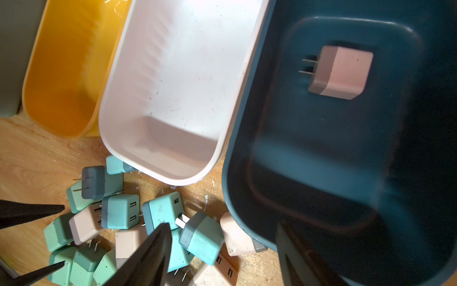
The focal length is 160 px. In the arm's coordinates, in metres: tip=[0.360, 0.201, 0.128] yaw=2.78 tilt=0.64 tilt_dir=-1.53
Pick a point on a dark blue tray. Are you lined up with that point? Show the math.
Dark blue tray: pixel (321, 153)
Going straight down, the gripper lands at: (241, 204)
Gap right in the image: about 0.083 m
Gap up in the image: about 0.046 m
Image right, in the arm's axes = (cos(yaw), sin(yaw)) = (cos(2.78), sin(2.78)) = (-0.935, 0.354)
Image up, in the arm's axes = (-sin(yaw), cos(yaw)) = (-0.354, -0.935)
Move = gap right * image right + gap up * image up = 0.083 * (-0.935, 0.354) + 0.046 * (-0.354, -0.935) = (-0.094, -0.014) m
Target = tip + move = (0.360, 0.201) + (-0.094, -0.014) = (0.266, 0.187) m
Distance to move = sqrt((-0.094)^2 + (-0.014)^2) = 0.095 m
Lined up (within 0.02 m)? 0.095 >= 0.02, so no
